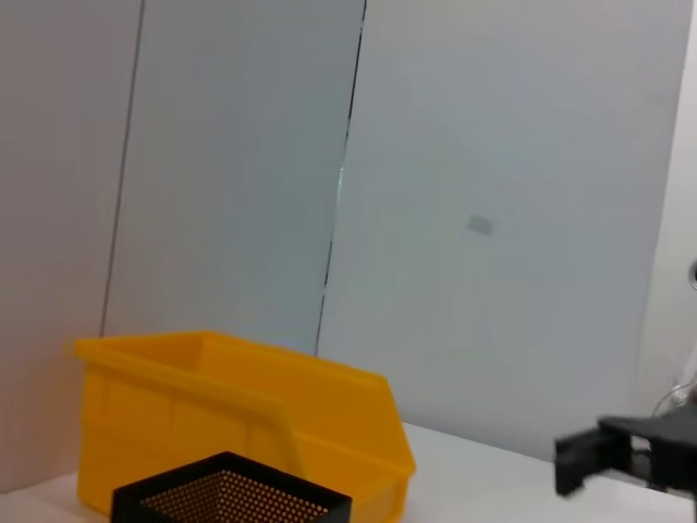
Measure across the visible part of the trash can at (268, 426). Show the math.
Physical size ≈ 23.2 cm
Opposite edges: (82, 421), (404, 430)
Size in pixels = √((404 - 82)² + (430 - 421)²) = 322 px
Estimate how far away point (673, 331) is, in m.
2.207
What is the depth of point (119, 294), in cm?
56.1
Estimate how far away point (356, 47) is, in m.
0.899
